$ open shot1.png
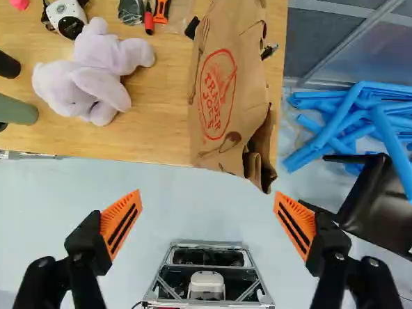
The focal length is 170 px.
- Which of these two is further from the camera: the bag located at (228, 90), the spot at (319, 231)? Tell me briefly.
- Farther: the bag located at (228, 90)
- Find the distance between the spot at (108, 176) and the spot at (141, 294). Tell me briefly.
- 91 centimetres or so.
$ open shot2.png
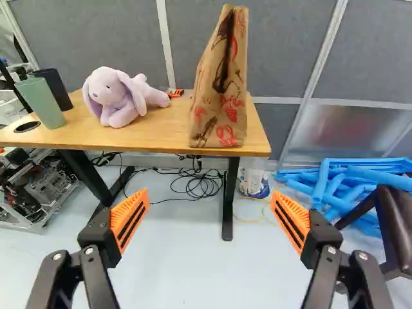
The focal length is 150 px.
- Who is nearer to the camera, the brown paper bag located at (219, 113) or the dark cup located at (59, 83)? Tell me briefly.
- It looks like the brown paper bag is nearer.
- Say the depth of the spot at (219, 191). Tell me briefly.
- Depth: 124 centimetres.
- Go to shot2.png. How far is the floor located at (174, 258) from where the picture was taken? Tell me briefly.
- That's 87 centimetres.
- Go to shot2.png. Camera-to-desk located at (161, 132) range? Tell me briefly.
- About 57 centimetres from the camera.
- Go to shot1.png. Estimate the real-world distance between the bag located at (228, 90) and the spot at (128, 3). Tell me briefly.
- approx 52 centimetres
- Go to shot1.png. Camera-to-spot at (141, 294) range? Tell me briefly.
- Approximately 119 centimetres.
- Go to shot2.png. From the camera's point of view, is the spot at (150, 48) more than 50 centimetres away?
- Yes.
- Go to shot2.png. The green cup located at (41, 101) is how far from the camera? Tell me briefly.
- About 51 centimetres from the camera.
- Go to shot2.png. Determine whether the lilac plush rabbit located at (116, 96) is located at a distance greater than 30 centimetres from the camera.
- Yes.
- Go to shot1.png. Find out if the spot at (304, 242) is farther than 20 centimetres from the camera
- No.
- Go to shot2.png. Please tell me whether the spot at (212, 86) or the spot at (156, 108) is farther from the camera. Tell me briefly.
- Farther: the spot at (156, 108)
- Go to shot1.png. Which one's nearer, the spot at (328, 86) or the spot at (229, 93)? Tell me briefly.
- The spot at (229, 93) is nearer the lens.
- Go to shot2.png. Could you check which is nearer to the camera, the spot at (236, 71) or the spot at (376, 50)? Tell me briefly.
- The spot at (236, 71) is in front.
